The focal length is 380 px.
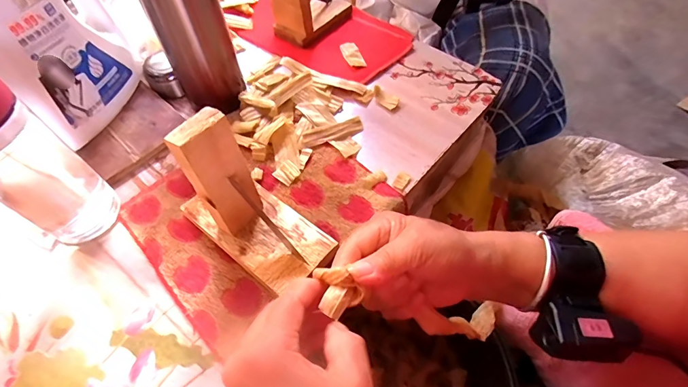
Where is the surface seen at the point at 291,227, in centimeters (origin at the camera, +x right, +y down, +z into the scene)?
(-5.0, 3.2, 36.5)

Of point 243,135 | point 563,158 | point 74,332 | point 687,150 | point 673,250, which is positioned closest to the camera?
point 673,250

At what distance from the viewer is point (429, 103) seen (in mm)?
478

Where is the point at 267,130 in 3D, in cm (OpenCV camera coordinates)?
(-8.7, -7.2, 43.5)

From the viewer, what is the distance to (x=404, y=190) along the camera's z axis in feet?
1.34

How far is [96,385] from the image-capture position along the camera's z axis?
31.1cm

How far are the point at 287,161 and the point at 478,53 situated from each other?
347 mm

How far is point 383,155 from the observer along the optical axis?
0.43 meters

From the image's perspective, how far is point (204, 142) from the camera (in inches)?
11.13

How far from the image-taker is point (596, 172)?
0.64 meters

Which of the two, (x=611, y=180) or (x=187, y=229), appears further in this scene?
(x=611, y=180)

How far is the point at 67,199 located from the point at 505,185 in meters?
0.59

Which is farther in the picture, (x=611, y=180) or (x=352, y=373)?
(x=611, y=180)

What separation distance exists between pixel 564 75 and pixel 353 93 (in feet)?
2.94

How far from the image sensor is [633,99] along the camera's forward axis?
105.5 centimetres

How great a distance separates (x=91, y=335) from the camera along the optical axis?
332 millimetres

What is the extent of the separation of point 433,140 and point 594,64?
0.97 m

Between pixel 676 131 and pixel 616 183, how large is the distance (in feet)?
2.03

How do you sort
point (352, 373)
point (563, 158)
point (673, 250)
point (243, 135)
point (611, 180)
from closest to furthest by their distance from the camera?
point (352, 373) → point (673, 250) → point (243, 135) → point (611, 180) → point (563, 158)

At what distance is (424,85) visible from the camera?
49.6 centimetres

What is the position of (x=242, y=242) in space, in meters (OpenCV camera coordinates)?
(-0.095, 0.045, 0.357)

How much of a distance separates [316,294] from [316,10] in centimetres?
45.3
